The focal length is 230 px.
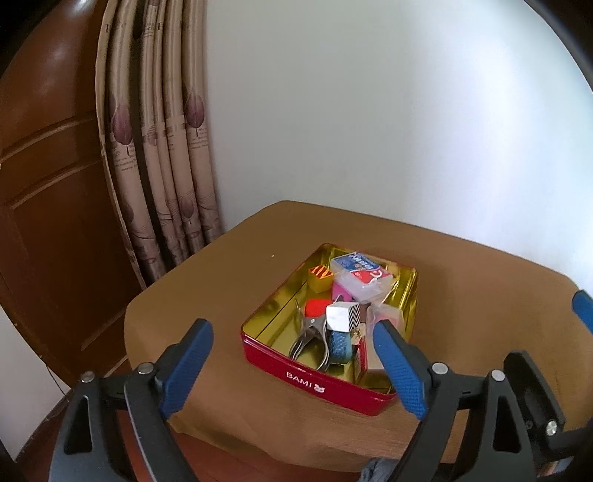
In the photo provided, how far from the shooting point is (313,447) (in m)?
0.161

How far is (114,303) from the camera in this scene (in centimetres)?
68.5

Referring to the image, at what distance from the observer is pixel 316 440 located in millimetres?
165

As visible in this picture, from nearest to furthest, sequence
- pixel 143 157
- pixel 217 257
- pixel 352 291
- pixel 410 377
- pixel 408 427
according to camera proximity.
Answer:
pixel 410 377 < pixel 408 427 < pixel 352 291 < pixel 217 257 < pixel 143 157

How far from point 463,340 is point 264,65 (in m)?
0.896

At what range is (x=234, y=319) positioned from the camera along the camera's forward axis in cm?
31.3

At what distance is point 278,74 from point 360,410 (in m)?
0.845

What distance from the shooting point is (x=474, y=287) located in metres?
0.372

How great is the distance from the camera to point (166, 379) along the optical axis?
0.193ft

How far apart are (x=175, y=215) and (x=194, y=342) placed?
83.6 cm

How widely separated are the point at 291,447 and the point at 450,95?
31.42 inches

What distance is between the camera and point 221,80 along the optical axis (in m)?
0.682

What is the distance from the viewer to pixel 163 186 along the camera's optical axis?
0.715 metres

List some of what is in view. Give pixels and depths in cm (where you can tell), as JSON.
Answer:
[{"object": "red tin", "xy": [318, 382], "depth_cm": 19.0}, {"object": "black-and-white zigzag cube", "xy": [344, 315], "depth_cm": 24.8}, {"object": "brown wooden door", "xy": [48, 184]}, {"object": "patterned curtain", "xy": [159, 147], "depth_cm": 66.2}, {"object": "clear plastic box", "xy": [361, 276]}, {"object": "yellow striped cube", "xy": [320, 278], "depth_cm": 34.8}]

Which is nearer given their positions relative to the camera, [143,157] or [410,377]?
[410,377]

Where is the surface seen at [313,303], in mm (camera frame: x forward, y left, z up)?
(311, -25, -88)

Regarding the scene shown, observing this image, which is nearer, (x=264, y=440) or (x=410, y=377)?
(x=410, y=377)

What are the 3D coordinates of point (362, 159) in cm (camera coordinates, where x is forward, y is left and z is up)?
(63.6, -19.7, 24.5)
